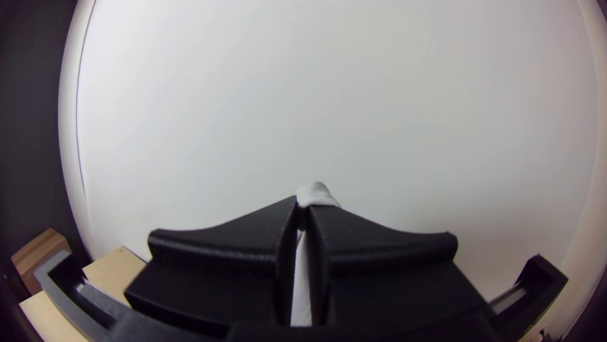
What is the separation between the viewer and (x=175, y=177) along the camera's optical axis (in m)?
0.375

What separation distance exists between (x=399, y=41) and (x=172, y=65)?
1.325ft

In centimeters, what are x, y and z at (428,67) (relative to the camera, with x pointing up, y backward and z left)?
(11.1, -26.0, -18.0)

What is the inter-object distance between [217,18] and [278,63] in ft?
0.515

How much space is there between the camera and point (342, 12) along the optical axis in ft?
0.905

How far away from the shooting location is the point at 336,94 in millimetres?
294

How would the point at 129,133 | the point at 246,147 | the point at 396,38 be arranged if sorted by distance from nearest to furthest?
1. the point at 396,38
2. the point at 246,147
3. the point at 129,133

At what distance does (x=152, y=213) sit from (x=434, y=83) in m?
0.620

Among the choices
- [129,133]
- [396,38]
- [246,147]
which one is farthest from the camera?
[129,133]

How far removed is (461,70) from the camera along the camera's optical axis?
0.811 ft

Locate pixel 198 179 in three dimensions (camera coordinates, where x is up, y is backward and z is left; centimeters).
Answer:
(-6.4, -36.1, 19.0)

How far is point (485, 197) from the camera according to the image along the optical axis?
0.843ft

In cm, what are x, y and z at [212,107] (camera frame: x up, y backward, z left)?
(6.2, -33.9, 15.1)

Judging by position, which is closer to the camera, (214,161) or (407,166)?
(407,166)

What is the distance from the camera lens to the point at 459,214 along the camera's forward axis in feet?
0.888

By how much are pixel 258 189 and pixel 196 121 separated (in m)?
0.163

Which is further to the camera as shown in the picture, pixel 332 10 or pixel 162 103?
pixel 162 103

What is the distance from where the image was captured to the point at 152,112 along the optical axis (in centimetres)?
37.4

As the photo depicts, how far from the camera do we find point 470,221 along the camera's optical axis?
0.267 meters

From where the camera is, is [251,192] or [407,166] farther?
[251,192]

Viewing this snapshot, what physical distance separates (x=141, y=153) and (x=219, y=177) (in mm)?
230

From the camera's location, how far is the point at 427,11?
0.809 feet

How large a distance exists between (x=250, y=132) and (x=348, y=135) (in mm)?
147
